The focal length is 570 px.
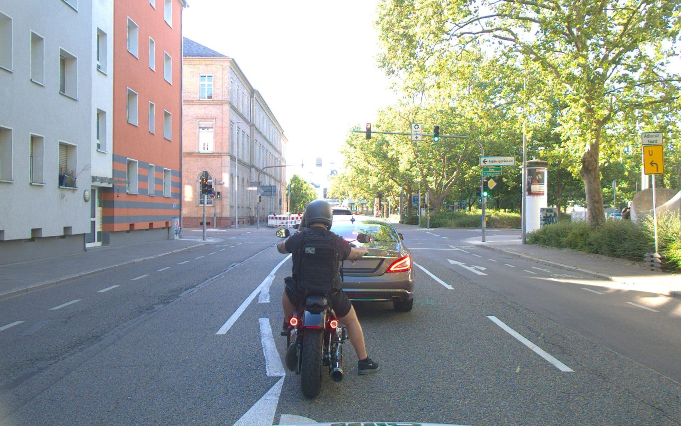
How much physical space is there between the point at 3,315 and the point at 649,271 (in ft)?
47.3

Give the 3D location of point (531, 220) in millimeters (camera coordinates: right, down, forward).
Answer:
(10413, 601, 32232)

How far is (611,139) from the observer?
2446cm

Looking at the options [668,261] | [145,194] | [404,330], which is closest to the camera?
[404,330]

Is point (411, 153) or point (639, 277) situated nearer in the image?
point (639, 277)

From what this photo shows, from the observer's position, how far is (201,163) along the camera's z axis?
48.1 meters

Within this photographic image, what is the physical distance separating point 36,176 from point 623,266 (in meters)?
16.9

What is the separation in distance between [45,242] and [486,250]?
16.6 m

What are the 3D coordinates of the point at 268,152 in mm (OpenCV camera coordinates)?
(-10054, -7015, 74325)

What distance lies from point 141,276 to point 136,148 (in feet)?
38.5

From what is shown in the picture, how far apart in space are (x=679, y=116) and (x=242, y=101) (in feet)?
131

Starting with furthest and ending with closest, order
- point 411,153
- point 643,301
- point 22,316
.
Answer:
point 411,153 → point 643,301 → point 22,316

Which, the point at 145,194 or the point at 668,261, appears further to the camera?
the point at 145,194

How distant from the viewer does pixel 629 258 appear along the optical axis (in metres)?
17.4

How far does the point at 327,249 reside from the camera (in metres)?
4.85

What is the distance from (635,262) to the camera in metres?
16.8

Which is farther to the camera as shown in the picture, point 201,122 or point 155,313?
point 201,122

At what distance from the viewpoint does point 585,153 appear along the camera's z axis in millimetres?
21190

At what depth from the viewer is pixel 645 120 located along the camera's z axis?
71.3 feet

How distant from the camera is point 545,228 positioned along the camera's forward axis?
24.6 m

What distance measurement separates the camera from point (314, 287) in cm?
489

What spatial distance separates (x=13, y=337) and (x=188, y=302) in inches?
119

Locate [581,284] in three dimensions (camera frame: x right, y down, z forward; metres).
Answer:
(5.28, 1.60, 12.87)
